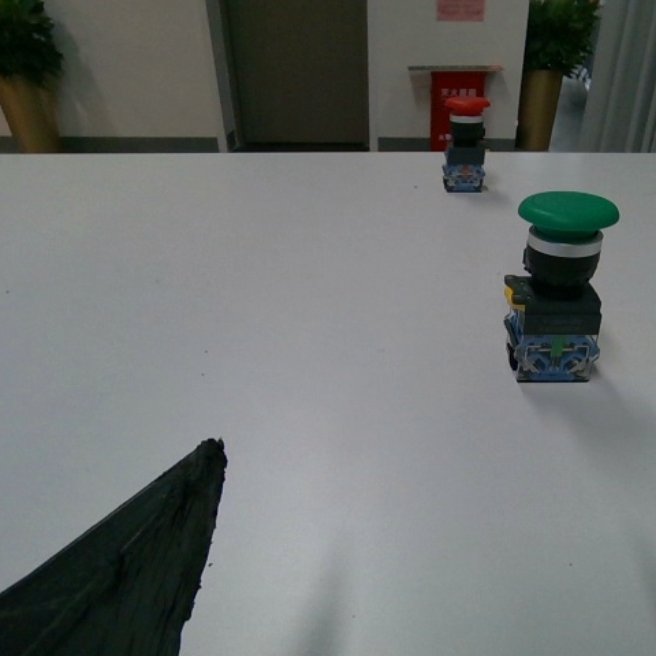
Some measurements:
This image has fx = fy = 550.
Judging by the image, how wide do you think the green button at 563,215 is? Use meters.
0.036 m

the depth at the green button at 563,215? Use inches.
8.0 in

